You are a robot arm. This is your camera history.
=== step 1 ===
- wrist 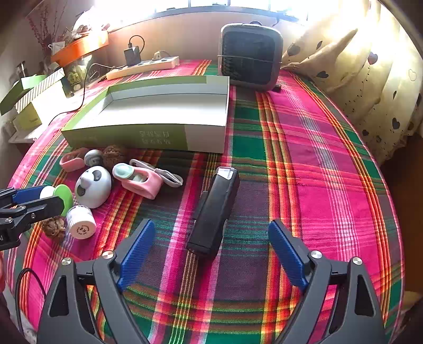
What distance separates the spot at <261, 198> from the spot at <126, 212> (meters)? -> That's roughly 0.120 m.
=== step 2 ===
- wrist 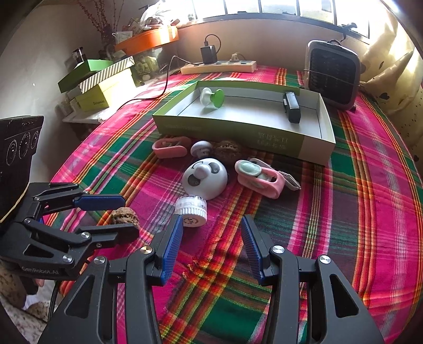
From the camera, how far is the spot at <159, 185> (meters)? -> I'd estimate 0.179 m.
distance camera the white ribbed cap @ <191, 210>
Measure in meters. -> It's 0.124 m away.
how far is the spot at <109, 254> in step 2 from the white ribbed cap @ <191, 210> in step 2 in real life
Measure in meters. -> 0.105 m
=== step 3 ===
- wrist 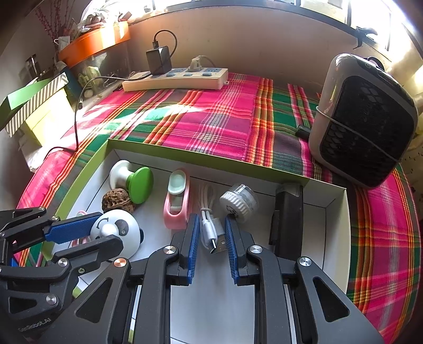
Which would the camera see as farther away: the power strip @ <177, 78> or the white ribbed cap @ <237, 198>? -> Looks like the power strip.
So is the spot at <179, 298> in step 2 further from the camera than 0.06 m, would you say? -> Yes
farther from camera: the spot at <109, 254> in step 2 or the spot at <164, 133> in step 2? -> I'd go with the spot at <164, 133> in step 2.
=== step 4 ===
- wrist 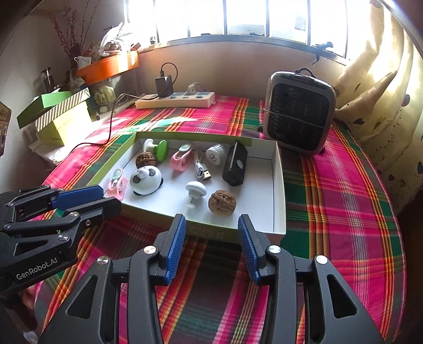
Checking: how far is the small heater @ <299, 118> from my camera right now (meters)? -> I'd estimate 0.214 m.
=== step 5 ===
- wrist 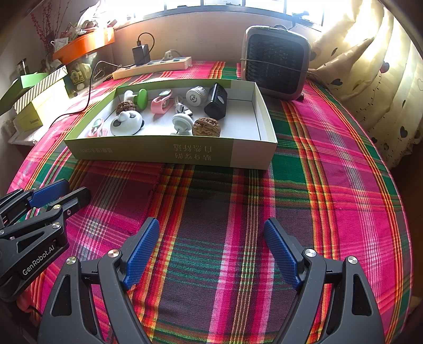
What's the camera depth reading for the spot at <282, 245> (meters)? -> Close to 0.079 m.
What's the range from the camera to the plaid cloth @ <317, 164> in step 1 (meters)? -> The camera is 0.160 m from the plaid cloth @ <317, 164> in step 1.
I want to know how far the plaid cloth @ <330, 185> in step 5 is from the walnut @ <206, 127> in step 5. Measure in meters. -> The distance is about 0.146 m.
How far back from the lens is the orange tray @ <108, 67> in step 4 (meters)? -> The orange tray @ <108, 67> in step 4 sits about 0.383 m away.
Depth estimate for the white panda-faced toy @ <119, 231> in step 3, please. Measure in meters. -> Close to 0.104 m.
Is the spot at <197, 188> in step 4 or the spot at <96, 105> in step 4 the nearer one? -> The spot at <197, 188> in step 4 is closest.
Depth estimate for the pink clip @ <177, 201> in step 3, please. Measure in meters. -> Around 0.122 m.
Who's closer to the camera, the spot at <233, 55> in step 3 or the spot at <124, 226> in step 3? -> That would be the spot at <124, 226> in step 3.
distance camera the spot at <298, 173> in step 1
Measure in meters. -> The camera is 0.153 m from the spot at <298, 173> in step 1.
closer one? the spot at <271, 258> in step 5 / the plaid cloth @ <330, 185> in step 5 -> The spot at <271, 258> in step 5 sits closer.
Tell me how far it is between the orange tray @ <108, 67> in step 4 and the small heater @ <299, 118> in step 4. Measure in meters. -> About 0.594 m.
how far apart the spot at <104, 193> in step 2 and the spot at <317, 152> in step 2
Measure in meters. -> Around 0.268 m, point to point.
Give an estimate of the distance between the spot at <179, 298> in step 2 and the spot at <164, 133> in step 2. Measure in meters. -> My estimate is 0.216 m.
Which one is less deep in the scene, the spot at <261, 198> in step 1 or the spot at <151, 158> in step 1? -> The spot at <261, 198> in step 1 is the nearer one.
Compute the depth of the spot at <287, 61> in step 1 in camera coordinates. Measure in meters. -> I'd say 0.382 m.
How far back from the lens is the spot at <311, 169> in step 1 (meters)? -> Maybe 0.156 m.
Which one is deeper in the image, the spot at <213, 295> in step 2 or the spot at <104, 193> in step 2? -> The spot at <104, 193> in step 2.
